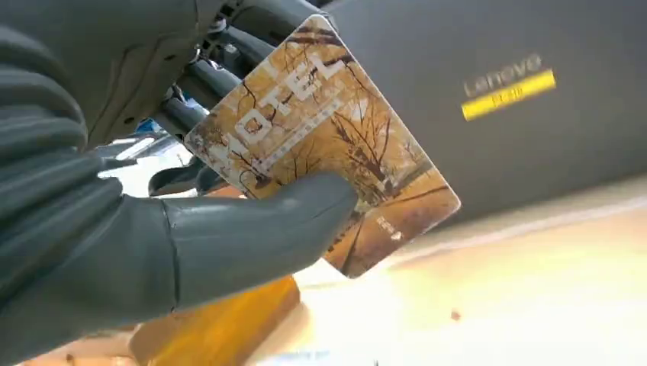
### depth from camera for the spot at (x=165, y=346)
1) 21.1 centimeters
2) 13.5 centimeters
1

